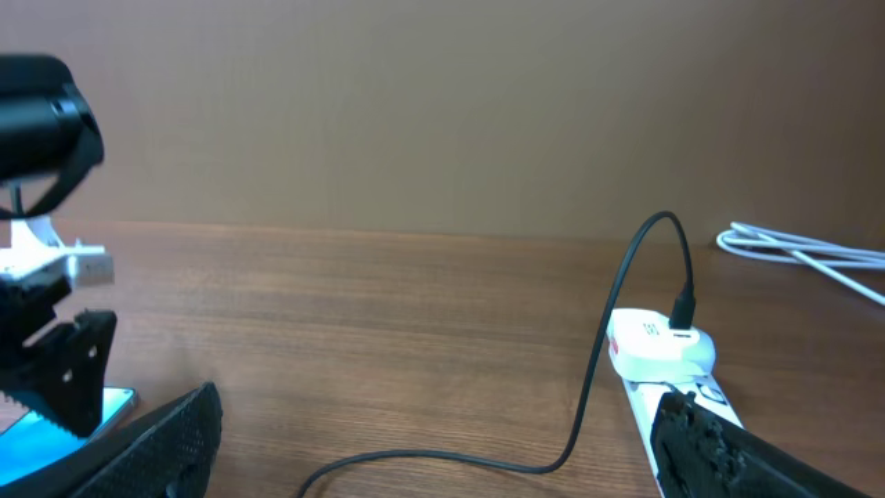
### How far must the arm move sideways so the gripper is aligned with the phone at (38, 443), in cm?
It's 28 cm left.

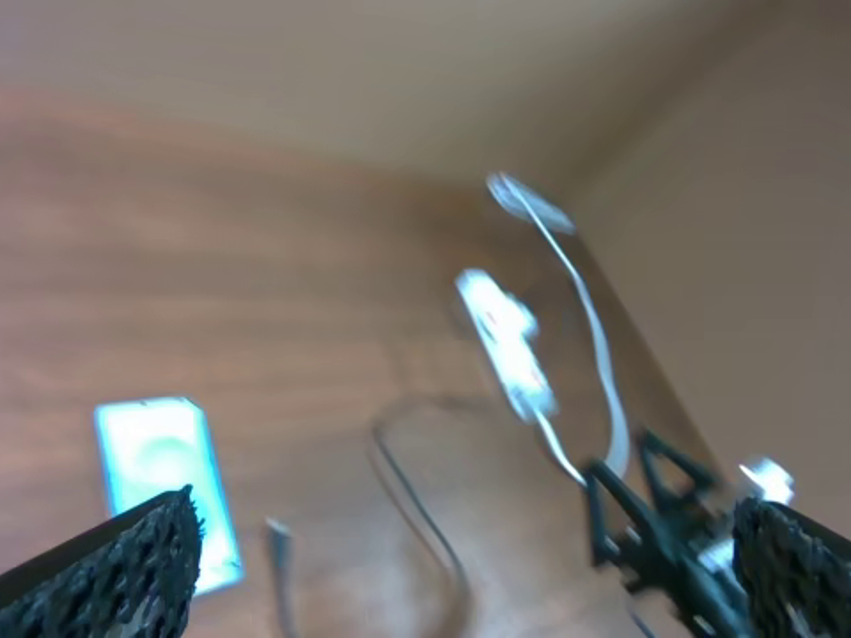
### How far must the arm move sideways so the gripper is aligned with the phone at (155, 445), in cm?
It's 24 cm left.

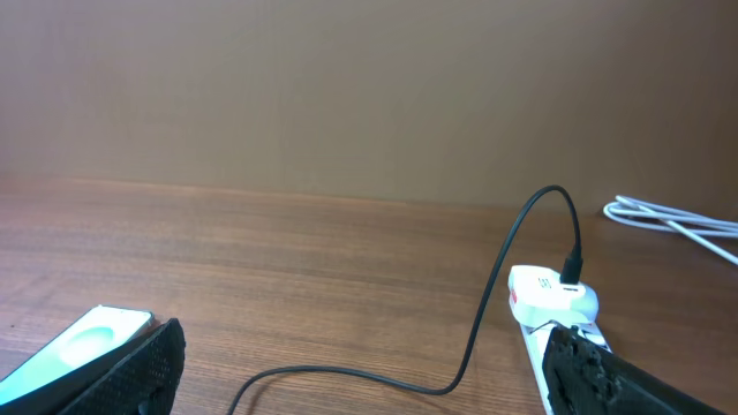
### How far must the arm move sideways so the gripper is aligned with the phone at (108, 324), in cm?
It's 24 cm left.

